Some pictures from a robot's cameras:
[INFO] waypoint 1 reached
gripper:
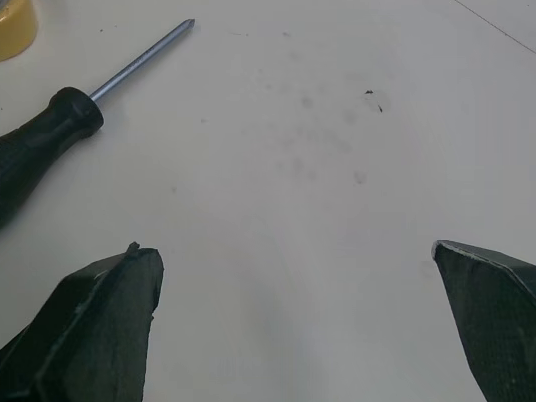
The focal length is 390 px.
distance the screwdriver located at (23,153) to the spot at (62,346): 0.110m
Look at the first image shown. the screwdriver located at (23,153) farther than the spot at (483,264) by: 0.065m
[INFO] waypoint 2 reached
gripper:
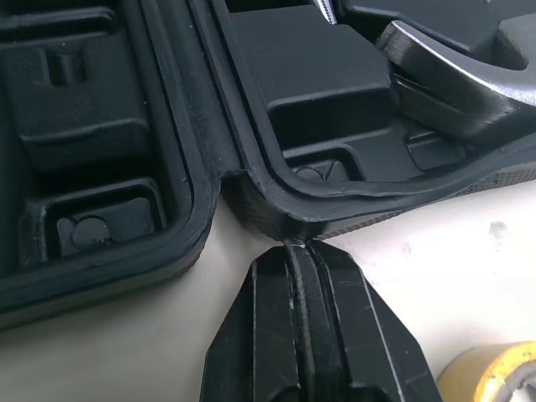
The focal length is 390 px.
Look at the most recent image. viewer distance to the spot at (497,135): 0.113m
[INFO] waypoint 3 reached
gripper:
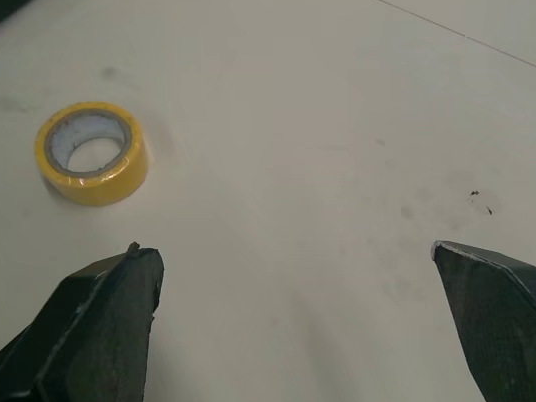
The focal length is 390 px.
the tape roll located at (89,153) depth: 0.193m
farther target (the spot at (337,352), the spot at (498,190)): the spot at (498,190)
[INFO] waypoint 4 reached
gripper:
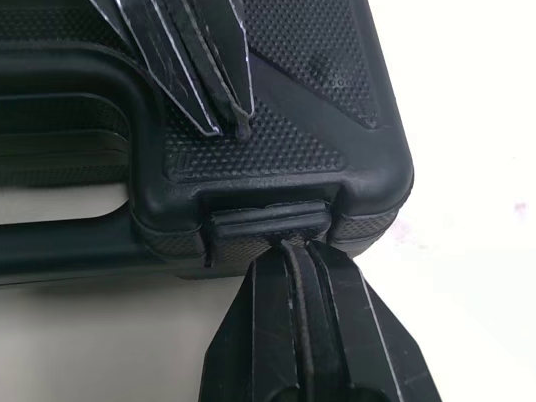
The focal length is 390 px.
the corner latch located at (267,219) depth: 0.087m
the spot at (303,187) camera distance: 0.085m
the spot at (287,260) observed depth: 0.078m
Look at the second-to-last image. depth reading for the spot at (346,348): 0.158m
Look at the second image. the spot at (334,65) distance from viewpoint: 0.102m
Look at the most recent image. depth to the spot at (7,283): 0.093m
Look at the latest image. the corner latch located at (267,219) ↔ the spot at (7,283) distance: 0.064m
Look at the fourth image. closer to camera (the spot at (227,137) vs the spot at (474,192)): the spot at (227,137)
